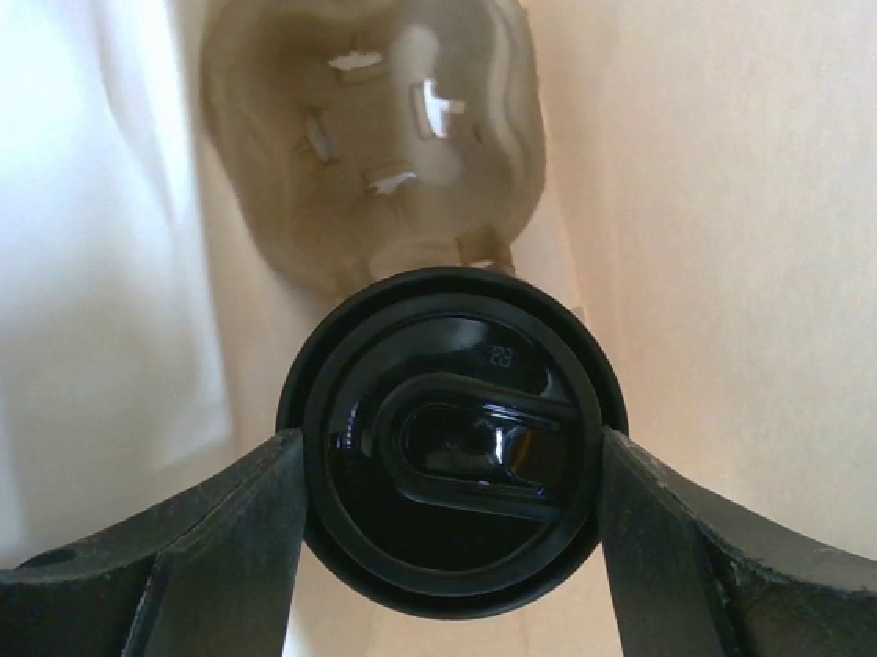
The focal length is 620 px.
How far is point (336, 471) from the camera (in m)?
0.145
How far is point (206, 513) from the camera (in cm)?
9.2
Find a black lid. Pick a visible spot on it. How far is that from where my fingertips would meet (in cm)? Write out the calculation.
Where the fingertips would meet: pixel (452, 442), depth ≈ 14.9 cm
Black lid: pixel (451, 397), depth ≈ 14.7 cm
Forward = object depth − fingertip depth = 14.7 − 14.9 = -0.2 cm
Right of the fingertips ≈ 0.0 cm
Down from the fingertips ≈ -1.1 cm
Straight-line distance = √(forward² + right² + down²) = √((-0.2)² + 0.0² + (-1.1)²) = 1.1 cm
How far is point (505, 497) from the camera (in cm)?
14.7
